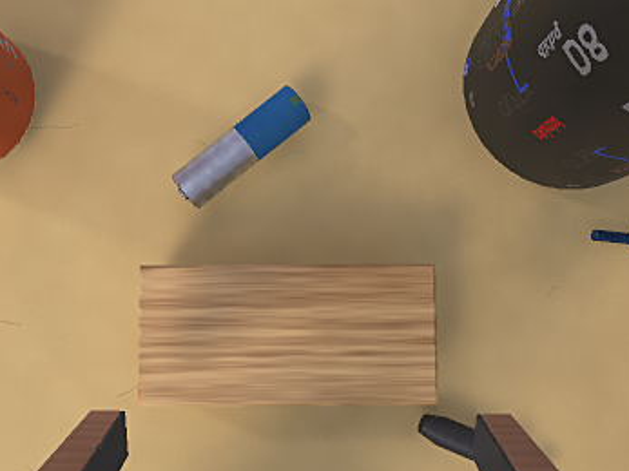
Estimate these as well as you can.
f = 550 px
Query: The battery located at (x=241, y=147) vs the can located at (x=622, y=51): is the first one nearer the camera?
Result: no
Query: which is deeper point (x=365, y=138) or point (x=278, y=321)
Result: point (x=365, y=138)
Query: What's the distance to point (x=87, y=274) from the camera position? Measure in cm.
Result: 19cm
Query: What depth does the camera see the block located at (x=287, y=336) at? Measure in cm.
Result: 16cm
Query: What's the depth to point (x=327, y=383)? Measure in cm.
Result: 16cm
